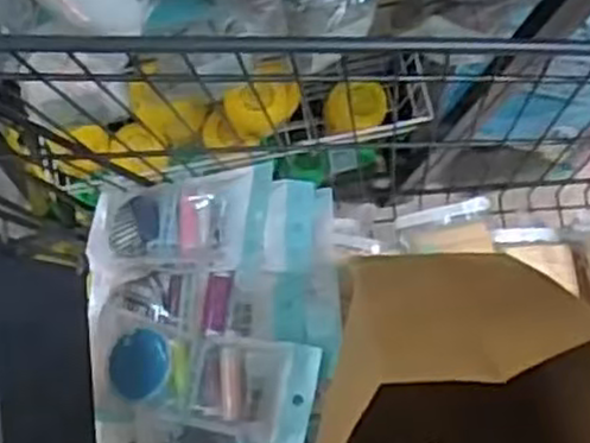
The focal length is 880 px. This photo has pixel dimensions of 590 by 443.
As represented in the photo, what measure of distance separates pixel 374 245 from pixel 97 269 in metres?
0.259

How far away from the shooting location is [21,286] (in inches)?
26.68

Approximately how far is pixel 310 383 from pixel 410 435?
0.430ft

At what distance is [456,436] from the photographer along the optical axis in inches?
24.33

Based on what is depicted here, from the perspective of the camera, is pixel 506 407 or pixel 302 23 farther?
pixel 302 23

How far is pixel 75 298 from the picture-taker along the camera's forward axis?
0.743 meters

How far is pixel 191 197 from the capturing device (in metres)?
0.768

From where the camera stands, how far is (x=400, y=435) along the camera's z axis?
2.029 ft

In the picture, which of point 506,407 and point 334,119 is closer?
point 506,407

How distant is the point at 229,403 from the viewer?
2.436 ft

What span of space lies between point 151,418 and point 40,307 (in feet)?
0.467

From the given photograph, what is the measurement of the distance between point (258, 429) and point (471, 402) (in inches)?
7.71

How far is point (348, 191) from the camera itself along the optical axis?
1325 mm

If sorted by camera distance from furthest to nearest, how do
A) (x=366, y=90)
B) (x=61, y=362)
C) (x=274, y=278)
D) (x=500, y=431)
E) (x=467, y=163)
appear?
(x=467, y=163)
(x=366, y=90)
(x=274, y=278)
(x=61, y=362)
(x=500, y=431)

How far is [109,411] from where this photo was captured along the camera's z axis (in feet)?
2.488

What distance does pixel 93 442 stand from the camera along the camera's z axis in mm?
745

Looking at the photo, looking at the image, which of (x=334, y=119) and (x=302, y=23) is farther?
(x=334, y=119)

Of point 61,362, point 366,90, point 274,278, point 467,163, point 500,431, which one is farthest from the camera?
point 467,163

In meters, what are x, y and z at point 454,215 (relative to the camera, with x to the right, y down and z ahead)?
(0.142, -0.005, 0.817)

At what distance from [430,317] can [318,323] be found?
0.660 feet

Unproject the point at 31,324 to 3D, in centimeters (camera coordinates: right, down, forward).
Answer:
(-20.8, 8.2, 67.4)

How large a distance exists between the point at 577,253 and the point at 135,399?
412mm

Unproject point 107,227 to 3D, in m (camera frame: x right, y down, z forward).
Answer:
(-0.178, 0.006, 0.819)
